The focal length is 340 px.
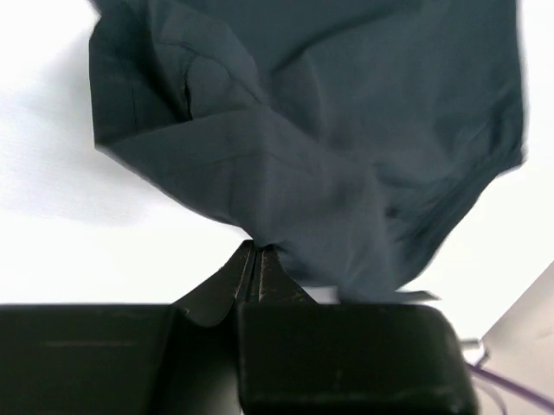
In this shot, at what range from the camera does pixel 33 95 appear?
25.0cm

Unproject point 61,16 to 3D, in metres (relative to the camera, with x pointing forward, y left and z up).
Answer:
(0.231, 0.143, 0.133)

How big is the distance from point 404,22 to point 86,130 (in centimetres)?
28.9

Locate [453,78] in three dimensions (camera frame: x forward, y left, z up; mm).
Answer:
(352, -191, 139)

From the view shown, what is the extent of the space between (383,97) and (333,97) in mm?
59

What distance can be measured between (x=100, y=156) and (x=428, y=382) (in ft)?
1.020

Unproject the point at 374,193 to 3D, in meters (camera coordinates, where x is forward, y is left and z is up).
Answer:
(0.350, -0.107, 0.018)

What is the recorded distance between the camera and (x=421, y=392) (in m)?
0.029

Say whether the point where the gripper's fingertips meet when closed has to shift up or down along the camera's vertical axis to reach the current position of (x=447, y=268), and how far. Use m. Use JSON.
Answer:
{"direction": "down", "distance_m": 0.082}

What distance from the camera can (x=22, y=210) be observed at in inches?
11.48

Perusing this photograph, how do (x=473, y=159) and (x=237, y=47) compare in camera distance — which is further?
(x=473, y=159)

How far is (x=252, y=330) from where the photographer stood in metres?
0.034

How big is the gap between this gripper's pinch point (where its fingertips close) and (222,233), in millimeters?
231

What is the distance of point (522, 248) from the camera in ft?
2.077

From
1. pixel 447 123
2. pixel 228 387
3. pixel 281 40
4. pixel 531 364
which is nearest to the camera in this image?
pixel 228 387

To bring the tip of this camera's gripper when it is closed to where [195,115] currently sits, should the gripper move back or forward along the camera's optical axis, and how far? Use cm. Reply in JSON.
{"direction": "forward", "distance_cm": 8.6}

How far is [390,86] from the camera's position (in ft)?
1.052

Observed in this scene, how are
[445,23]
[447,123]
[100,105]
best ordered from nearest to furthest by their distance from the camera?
[100,105] → [445,23] → [447,123]

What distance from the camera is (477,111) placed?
383 mm

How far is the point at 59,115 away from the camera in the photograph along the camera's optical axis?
0.860ft

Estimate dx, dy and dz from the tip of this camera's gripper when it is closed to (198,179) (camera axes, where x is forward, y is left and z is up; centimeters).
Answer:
(7.5, 4.2, 3.8)

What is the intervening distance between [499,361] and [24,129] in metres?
1.042

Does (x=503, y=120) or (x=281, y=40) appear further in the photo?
(x=503, y=120)

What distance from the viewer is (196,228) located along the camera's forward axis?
362 mm

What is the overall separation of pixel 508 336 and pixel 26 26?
1048 mm

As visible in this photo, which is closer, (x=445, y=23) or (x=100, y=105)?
(x=100, y=105)

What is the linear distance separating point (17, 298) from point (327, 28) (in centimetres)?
38.8
